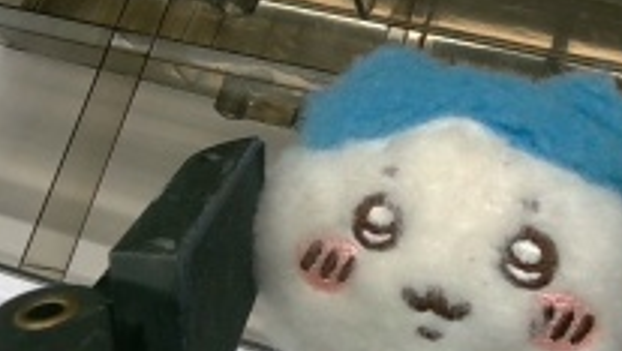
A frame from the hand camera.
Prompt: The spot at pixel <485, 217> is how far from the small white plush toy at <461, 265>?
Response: 0.6 centimeters

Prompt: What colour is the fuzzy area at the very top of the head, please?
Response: Blue.

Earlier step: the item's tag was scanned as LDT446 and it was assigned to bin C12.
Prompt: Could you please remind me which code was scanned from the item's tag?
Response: LDT446.

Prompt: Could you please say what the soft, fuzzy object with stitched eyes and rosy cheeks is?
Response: A plush toy.

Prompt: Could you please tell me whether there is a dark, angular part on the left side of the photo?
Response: Yes, there is.

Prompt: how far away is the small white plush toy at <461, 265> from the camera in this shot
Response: 7.7 centimeters

